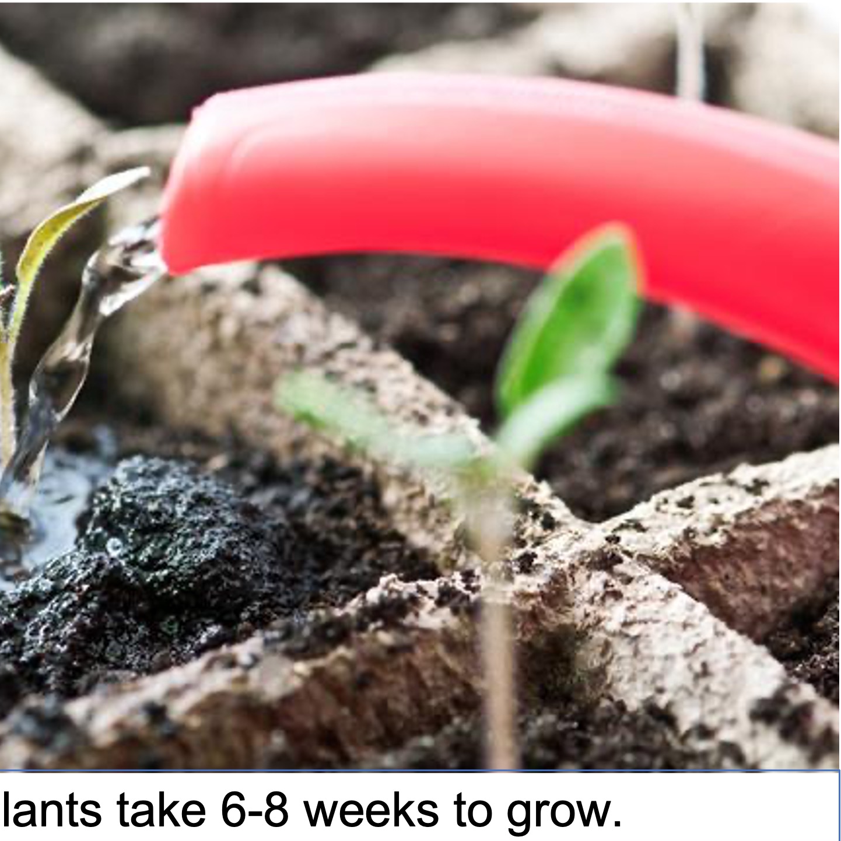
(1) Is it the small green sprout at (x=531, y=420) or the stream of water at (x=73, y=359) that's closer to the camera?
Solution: The small green sprout.
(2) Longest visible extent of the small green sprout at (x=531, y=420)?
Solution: 32mm.
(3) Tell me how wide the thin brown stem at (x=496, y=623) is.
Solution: 2mm.
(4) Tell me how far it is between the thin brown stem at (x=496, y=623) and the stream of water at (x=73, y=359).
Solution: 51mm.
